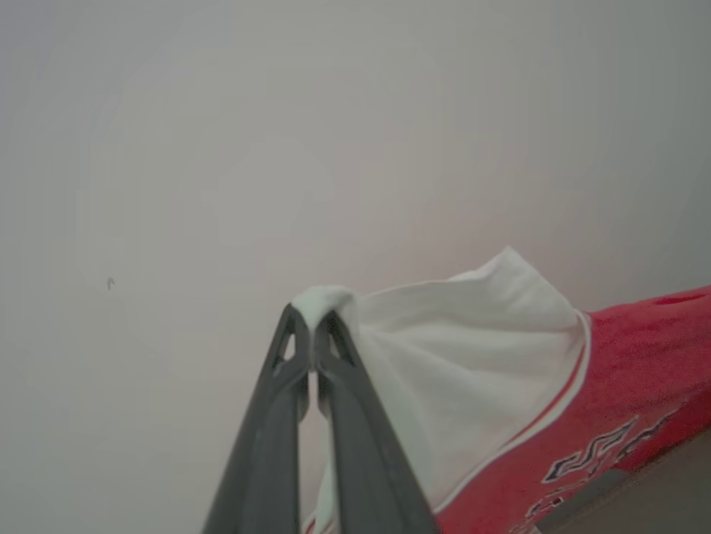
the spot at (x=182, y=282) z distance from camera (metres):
0.283
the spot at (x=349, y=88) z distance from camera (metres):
0.318
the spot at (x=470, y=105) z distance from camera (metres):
0.346
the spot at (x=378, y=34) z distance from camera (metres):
0.327
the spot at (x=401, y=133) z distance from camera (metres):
0.327
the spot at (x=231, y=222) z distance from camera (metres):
0.285
